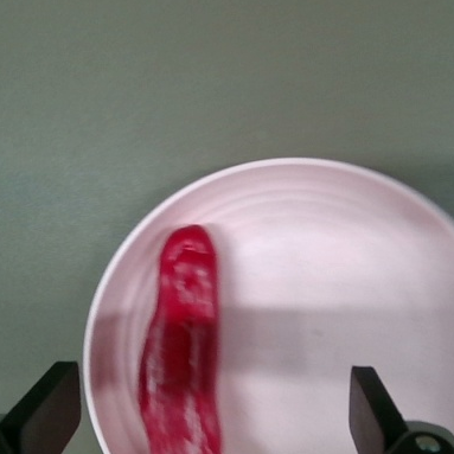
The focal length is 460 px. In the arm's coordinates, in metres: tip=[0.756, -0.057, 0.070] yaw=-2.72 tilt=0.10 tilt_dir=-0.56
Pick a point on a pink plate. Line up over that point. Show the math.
Pink plate: at (347, 272)
Spot straight below the gripper: (232, 339)
Error right in the picture ≈ 0.059 m
Error up in the picture ≈ 0.034 m
Picture right, in the arm's axes = (cos(yaw), sin(yaw)) = (cos(-2.72), sin(-2.72)) = (-0.912, -0.409)
Picture up, in the arm's axes = (-sin(yaw), cos(yaw)) = (0.409, -0.912)
Move = error right * picture right + error up * picture up = 0.059 * (-0.912, -0.409) + 0.034 * (0.409, -0.912) = (-0.040, -0.055) m
Goal = tip + move = (0.756, -0.057) + (-0.040, -0.055) = (0.716, -0.112) m
Distance to move = sqrt((-0.040)^2 + (-0.055)^2) = 0.068 m
Already lined up (within 0.02 m)? 0.068 >= 0.02, so no
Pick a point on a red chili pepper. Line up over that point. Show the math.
Red chili pepper: at (178, 362)
Spot straight below the gripper: (232, 339)
Error right in the picture ≈ -0.022 m
Error up in the picture ≈ -0.002 m
Picture right, in the arm's axes = (cos(yaw), sin(yaw)) = (cos(-2.72), sin(-2.72)) = (-0.912, -0.409)
Picture up, in the arm's axes = (-sin(yaw), cos(yaw)) = (0.409, -0.912)
Move = error right * picture right + error up * picture up = -0.022 * (-0.912, -0.409) + (-0.002) * (0.409, -0.912) = (0.019, 0.011) m
Goal = tip + move = (0.756, -0.057) + (0.019, 0.011) = (0.775, -0.046) m
Distance to move = sqrt(0.019^2 + 0.011^2) = 0.022 m
Already lined up (within 0.02 m)? 0.022 >= 0.02, so no
